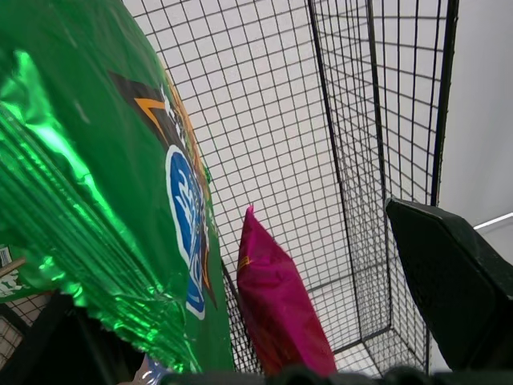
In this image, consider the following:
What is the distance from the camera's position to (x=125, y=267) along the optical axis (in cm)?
6.1

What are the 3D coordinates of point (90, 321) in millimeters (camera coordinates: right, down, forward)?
(-34, 26, 63)

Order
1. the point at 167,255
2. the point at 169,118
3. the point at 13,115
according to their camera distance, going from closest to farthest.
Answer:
the point at 13,115, the point at 167,255, the point at 169,118

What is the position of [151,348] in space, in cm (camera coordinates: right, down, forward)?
(-2.2, 3.2, 6.5)

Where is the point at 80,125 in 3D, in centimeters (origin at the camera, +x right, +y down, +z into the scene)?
(-3.1, -1.2, 5.6)

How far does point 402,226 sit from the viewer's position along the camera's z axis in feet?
0.316

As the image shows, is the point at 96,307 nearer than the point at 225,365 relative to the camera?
Yes

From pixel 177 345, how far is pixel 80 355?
19 mm

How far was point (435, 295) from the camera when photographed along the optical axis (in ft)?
0.264

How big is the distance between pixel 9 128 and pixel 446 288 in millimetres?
95

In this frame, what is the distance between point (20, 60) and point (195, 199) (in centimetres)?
6.1

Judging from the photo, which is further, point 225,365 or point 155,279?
point 225,365

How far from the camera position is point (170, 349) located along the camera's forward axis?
68 millimetres

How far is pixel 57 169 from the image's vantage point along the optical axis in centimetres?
5.2

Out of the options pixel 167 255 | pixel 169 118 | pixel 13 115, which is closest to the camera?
pixel 13 115

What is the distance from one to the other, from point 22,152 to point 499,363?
9.7 centimetres

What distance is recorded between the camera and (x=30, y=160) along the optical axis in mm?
50

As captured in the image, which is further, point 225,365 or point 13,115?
point 225,365

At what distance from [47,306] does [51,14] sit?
58 mm

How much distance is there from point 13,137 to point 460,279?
0.091 meters

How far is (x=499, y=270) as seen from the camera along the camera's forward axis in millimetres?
65

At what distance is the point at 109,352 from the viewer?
0.067 m

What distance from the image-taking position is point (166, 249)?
7.1 cm
